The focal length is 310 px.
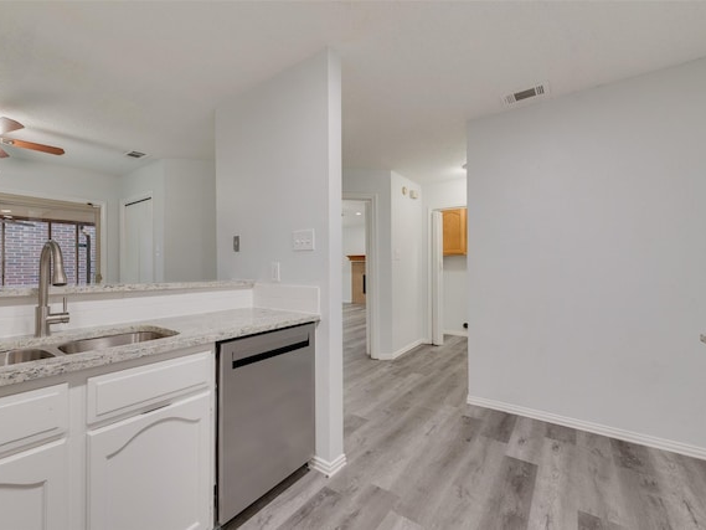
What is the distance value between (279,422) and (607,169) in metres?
2.62

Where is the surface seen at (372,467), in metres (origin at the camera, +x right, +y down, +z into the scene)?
(0.11, 1.16, 1.80)

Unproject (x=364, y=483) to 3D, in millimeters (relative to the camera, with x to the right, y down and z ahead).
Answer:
(53, 1155, 1658)

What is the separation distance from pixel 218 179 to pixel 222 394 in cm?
168

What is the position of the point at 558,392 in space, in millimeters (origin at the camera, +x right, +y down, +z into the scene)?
(1492, 931, 2344)

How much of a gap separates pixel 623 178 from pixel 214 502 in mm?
2980

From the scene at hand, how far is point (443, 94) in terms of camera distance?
90.2 inches

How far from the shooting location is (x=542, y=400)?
2.40 metres

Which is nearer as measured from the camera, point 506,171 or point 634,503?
point 634,503

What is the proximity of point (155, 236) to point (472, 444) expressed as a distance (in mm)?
3881

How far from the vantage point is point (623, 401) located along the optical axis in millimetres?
2140

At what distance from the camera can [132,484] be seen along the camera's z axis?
1053 mm

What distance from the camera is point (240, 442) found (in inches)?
54.2

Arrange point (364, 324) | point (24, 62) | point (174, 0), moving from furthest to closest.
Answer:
1. point (364, 324)
2. point (24, 62)
3. point (174, 0)

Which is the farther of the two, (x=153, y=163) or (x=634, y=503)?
(x=153, y=163)

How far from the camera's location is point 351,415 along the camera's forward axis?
2.43m

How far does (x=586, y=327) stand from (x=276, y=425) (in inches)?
85.3

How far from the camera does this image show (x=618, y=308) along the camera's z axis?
217cm

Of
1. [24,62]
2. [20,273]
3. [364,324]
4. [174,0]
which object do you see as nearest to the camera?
[174,0]

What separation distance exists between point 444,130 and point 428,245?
79.2 inches

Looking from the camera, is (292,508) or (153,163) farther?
(153,163)

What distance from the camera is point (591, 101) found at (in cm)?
224

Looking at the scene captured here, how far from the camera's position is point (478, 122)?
2656 mm
